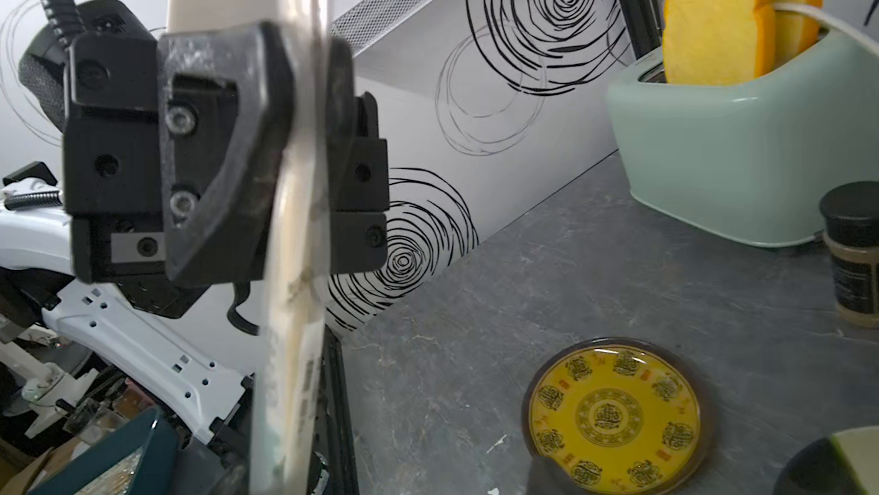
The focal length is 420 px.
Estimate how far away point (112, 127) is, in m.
0.128
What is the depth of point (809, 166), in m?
0.350
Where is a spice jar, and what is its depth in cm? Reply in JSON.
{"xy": [862, 208], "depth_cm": 28.1}
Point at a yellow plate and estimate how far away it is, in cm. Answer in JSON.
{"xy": [618, 419], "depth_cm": 36.6}
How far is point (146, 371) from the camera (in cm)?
39.6
